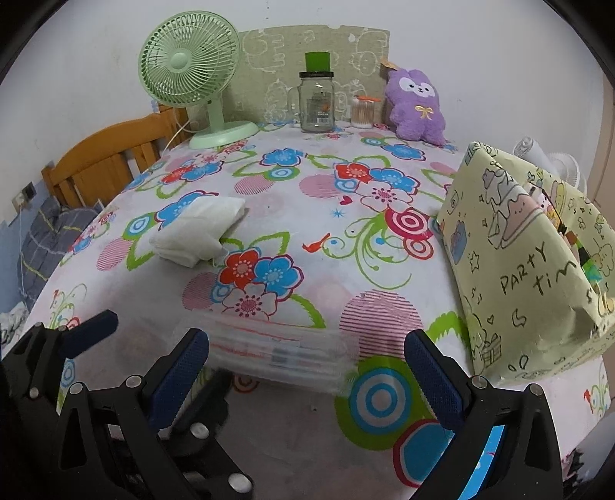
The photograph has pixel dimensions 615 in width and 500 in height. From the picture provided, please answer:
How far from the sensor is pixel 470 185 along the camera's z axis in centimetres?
13.6

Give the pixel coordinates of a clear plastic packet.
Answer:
(281, 350)

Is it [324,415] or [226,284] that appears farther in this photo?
[226,284]

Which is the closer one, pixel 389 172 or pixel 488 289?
pixel 488 289

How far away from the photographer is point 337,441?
9.9cm

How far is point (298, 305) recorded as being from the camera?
162 millimetres

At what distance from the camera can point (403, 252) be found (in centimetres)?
19.3

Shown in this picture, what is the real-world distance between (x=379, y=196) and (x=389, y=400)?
215 millimetres

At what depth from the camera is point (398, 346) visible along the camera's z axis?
0.136m

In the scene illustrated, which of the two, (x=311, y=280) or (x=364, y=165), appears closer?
(x=311, y=280)

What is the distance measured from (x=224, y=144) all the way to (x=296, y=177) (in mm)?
260

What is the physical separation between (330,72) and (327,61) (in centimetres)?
2.6

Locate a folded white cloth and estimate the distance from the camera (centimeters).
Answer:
(198, 231), 18.5 centimeters

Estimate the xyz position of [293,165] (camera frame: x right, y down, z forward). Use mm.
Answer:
(-18, -144, 328)

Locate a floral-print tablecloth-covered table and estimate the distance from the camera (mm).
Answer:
(346,231), 215 mm

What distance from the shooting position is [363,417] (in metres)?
0.107

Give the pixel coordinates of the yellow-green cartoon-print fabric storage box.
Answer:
[515,269]

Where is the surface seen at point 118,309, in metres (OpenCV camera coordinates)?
(-0.167, 0.041, 0.160)

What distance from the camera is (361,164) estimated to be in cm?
32.5

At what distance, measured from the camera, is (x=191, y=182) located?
0.320 meters

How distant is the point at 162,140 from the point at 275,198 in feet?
1.989
